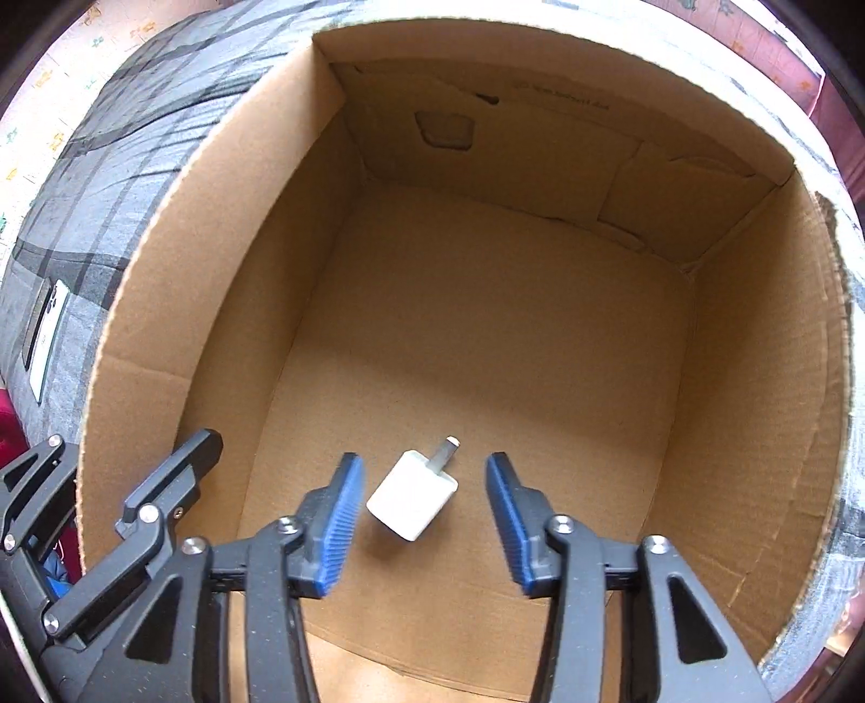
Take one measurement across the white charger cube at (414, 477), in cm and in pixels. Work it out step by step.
True size ≈ 2.5 cm
Endpoints: (396, 462), (445, 502)
Apparent size = sqrt((445 - 396)^2 + (502 - 462)^2) = 63 px
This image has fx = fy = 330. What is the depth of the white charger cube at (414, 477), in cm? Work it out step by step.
Distance from the camera = focal length * true size / apparent size = 330 * 2.5 / 63 = 13.1 cm
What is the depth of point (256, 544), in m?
0.068
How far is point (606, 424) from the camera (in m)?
0.146
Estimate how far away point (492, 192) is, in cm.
16.4
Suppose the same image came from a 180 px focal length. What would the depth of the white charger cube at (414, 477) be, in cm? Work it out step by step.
Distance from the camera = focal length * true size / apparent size = 180 * 2.5 / 63 = 7.1 cm
